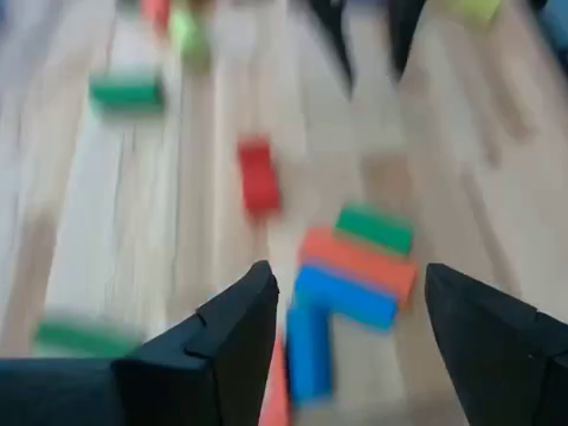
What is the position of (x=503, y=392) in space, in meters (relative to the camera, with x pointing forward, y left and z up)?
(0.067, -0.041, -0.033)

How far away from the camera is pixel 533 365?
0.058 m

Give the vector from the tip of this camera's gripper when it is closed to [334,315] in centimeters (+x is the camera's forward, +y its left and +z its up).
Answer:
(18.0, -1.9, -5.7)

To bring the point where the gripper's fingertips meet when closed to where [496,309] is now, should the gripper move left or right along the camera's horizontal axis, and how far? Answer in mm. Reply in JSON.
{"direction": "right", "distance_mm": 23}

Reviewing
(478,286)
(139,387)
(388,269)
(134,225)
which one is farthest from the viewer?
(134,225)

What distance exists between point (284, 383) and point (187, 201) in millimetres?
174

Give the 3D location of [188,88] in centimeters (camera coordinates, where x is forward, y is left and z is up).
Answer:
(39.9, 9.6, 12.7)

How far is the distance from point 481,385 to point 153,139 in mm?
355

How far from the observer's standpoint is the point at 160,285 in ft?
1.007

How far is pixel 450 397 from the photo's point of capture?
0.841 feet

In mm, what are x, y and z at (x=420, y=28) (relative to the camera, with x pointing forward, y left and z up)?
(423, -155, 209)

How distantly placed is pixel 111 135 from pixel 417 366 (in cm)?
33.6

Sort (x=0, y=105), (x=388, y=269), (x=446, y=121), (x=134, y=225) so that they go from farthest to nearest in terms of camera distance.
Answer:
(x=0, y=105), (x=446, y=121), (x=134, y=225), (x=388, y=269)

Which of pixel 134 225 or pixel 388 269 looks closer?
pixel 388 269

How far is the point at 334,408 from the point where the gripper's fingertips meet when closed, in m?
0.190

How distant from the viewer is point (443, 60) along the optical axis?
39.9cm

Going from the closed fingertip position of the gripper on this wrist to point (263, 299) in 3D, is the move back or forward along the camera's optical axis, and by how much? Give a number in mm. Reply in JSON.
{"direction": "back", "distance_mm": 23}

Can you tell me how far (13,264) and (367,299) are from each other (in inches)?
11.09

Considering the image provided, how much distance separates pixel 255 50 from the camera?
42.0 cm

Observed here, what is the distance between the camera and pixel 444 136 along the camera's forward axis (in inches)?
13.98

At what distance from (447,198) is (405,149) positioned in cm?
6.1

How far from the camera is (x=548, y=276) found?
28.9 centimetres

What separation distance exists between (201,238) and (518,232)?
0.874 ft

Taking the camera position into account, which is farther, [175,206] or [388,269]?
[175,206]

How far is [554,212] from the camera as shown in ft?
1.027

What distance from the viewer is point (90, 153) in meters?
0.369
